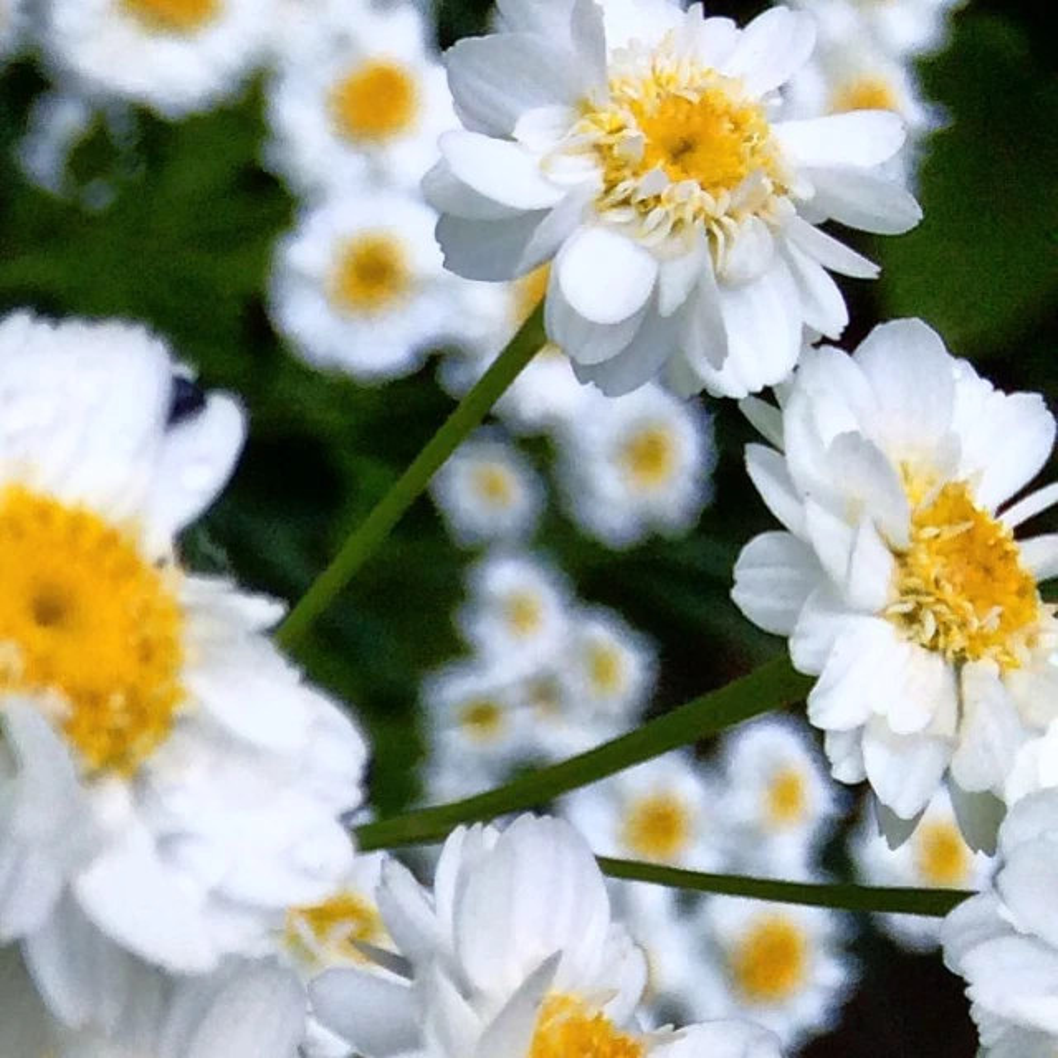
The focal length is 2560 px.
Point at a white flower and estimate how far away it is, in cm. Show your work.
Position in the image: (364, 286)
Opposite edges: (339, 199), (390, 377)
Size in pixels = √((390 − 339)² + (377 − 199)²) = 185 px
True size ≈ 1.7 cm
Distance from the camera = focal length × true size / size in pixels = 2560 × 1.7 / 185 = 23.5 cm
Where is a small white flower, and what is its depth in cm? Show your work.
Position in the image: (637, 467)
Opposite edges: (572, 516), (705, 412)
Size in pixels = √((705 − 572)² + (516 − 412)²) = 169 px
True size ≈ 1.6 cm
Distance from the camera = focal length × true size / size in pixels = 2560 × 1.6 / 169 = 24.2 cm
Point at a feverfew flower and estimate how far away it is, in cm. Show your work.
Position in the image: (918, 868)
Opposite edges: (893, 939), (946, 791)
Size in pixels = √((946 − 893)² + (939 − 791)²) = 157 px
True size ≈ 1.6 cm
Distance from the camera = focal length × true size / size in pixels = 2560 × 1.6 / 157 = 26.1 cm
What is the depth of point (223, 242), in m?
0.237
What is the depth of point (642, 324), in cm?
15.6
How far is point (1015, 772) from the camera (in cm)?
15.2
